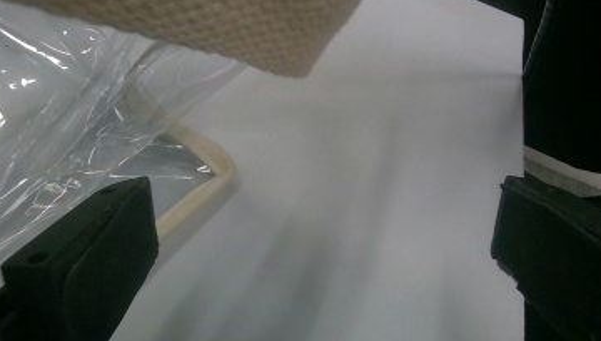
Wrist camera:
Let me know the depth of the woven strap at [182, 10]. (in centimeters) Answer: Around 4.6 cm.
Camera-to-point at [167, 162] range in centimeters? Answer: Its depth is about 16.4 cm.
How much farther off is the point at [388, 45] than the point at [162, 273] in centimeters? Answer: Around 20.5 cm, I think.
